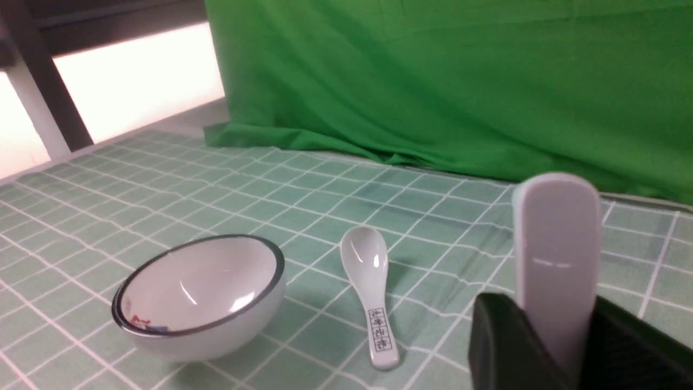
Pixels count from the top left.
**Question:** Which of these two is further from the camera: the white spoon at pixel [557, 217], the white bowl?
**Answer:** the white bowl

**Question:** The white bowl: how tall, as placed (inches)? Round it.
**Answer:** 2 inches

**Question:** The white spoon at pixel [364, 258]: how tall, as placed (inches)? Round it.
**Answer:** 1 inch

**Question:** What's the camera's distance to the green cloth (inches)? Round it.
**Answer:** 17 inches

